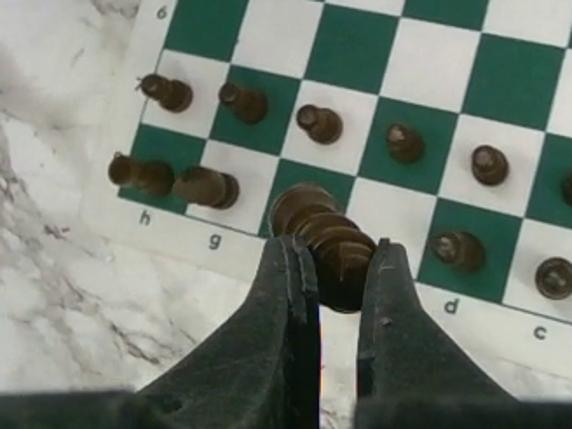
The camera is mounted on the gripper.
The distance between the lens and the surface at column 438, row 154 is 31.9cm.
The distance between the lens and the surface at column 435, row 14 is 32.5cm.
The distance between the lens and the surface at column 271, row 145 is 34.6cm.
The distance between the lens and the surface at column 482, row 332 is 30.7cm.
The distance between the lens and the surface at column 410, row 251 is 32.0cm.
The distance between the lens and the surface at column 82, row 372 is 37.1cm.
